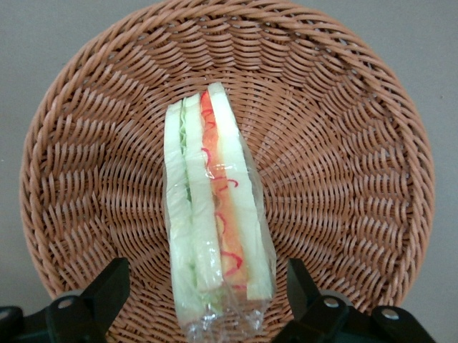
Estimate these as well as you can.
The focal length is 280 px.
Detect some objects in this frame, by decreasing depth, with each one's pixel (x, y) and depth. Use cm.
brown wicker basket: [340, 151]; 23.0 cm
wrapped sandwich: [222, 254]; 13.1 cm

